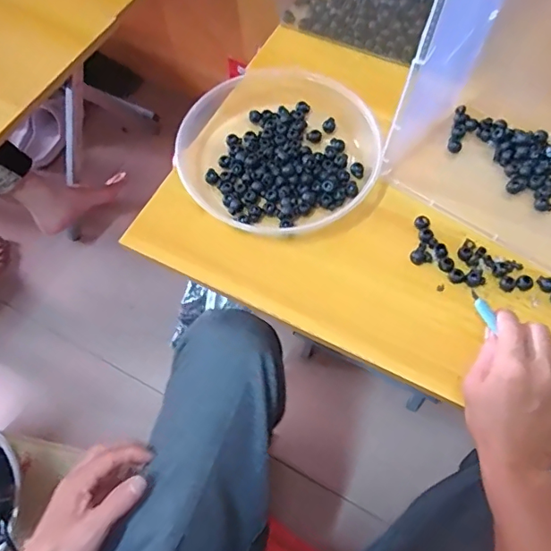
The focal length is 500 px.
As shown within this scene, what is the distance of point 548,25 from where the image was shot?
0.587m

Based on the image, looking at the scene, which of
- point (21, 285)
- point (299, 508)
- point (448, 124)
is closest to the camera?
point (448, 124)

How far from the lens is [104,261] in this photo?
1.176 m

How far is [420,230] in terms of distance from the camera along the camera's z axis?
0.545 m

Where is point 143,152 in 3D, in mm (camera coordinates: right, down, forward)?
(-332, -309, 1257)

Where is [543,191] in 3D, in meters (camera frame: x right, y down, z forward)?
(0.300, -0.094, 0.560)

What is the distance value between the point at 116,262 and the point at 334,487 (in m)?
0.693

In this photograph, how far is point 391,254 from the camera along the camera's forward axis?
1.806 feet

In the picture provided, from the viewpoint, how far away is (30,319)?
111.5cm

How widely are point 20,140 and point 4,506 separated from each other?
2.900 feet

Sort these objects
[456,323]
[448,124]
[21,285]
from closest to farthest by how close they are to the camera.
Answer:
[456,323]
[448,124]
[21,285]

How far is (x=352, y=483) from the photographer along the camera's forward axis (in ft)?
2.953

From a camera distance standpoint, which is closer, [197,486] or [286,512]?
[197,486]

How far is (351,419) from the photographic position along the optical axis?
3.093ft

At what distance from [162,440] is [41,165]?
0.980m

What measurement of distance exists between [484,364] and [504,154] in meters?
0.268

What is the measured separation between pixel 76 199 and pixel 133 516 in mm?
716

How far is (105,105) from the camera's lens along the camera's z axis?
1.181m

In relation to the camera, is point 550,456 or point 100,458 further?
point 100,458

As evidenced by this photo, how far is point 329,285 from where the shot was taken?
0.562 metres

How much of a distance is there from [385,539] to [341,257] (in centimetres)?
32.1

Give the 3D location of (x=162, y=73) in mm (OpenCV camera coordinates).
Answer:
(-264, -471, 1168)

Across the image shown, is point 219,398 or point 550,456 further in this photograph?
point 219,398
